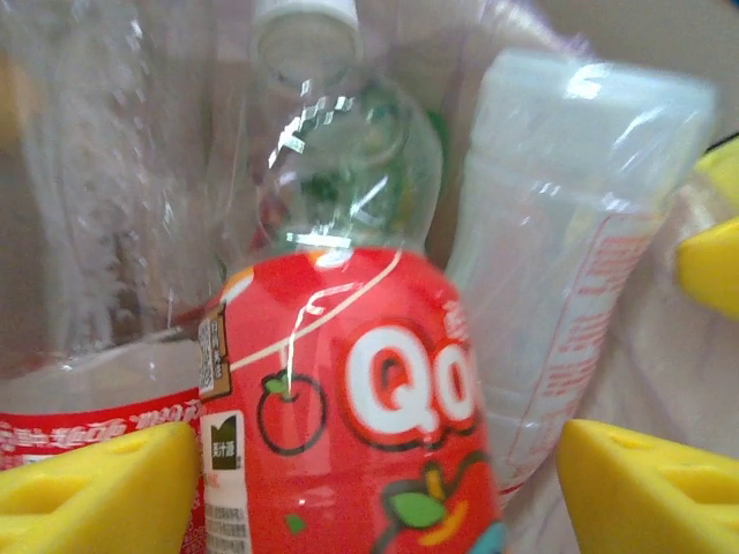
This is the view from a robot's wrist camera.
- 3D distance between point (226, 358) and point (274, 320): 1.3 centimeters
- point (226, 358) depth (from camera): 8.9 centimeters
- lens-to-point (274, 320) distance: 8.7 centimeters
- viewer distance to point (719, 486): 6.9 centimeters
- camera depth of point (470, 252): 13.0 centimeters
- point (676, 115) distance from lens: 10.2 centimeters
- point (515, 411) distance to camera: 13.2 centimeters
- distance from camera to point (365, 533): 7.5 centimeters
